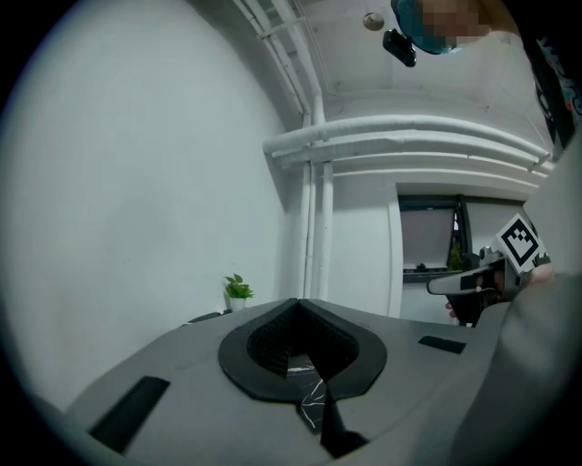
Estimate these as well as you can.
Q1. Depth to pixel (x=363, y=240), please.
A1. about 1.128 m

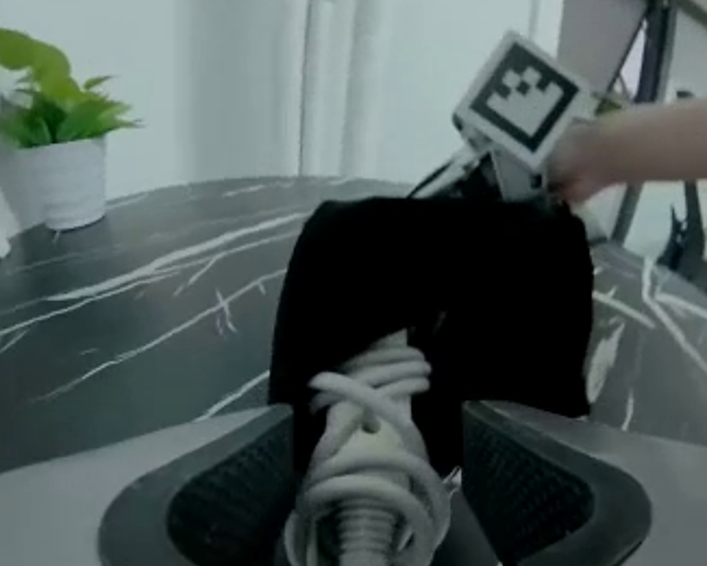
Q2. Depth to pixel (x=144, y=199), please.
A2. about 0.421 m

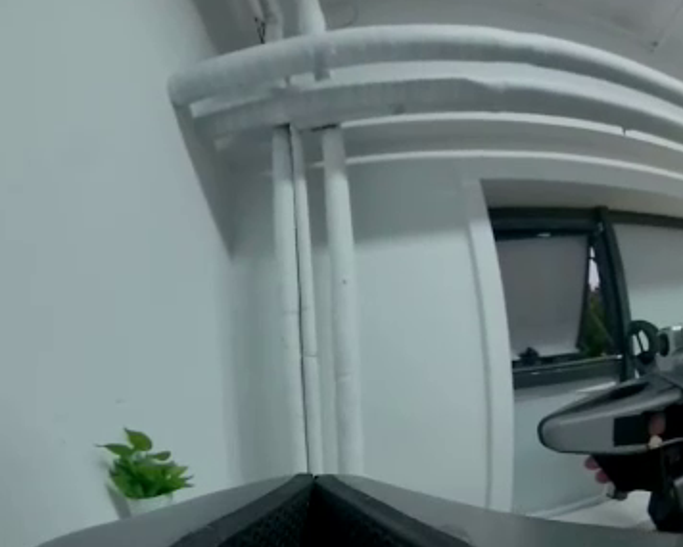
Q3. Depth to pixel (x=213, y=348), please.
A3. about 0.960 m

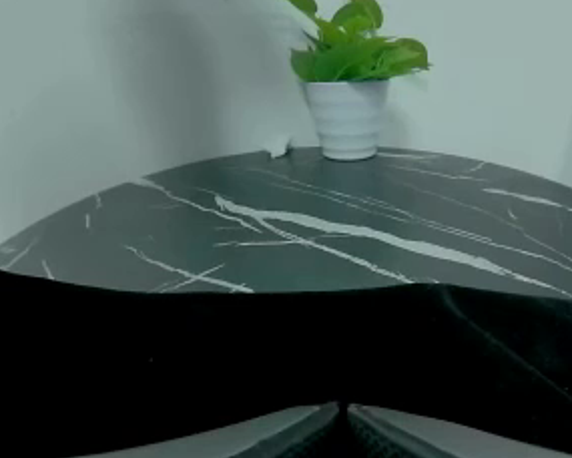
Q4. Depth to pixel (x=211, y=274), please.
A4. about 0.205 m

